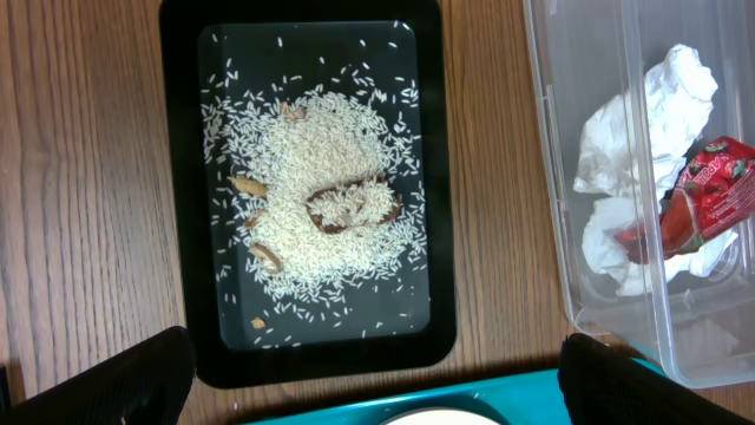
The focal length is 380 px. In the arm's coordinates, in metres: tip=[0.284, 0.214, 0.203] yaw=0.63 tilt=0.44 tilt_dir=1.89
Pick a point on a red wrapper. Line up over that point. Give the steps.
Red wrapper: at (711, 204)
Going straight down, the gripper lands at: (339, 247)
Error right in the image: about 0.291 m
Error up in the image: about 0.038 m
Image right, in the arm's axes = (cos(yaw), sin(yaw)) = (cos(0.63), sin(0.63)) = (0.808, 0.589)
Image up, in the arm's axes = (-sin(yaw), cos(yaw)) = (-0.589, 0.808)
Move = error right * image right + error up * image up = 0.291 * (0.808, 0.589) + 0.038 * (-0.589, 0.808) = (0.213, 0.202) m
Target = tip + move = (0.284, 0.214) + (0.213, 0.202) = (0.497, 0.416) m
Length of the move = sqrt(0.213^2 + 0.202^2) = 0.294 m
Lined up already (within 0.02 m)? 0.294 >= 0.02, so no
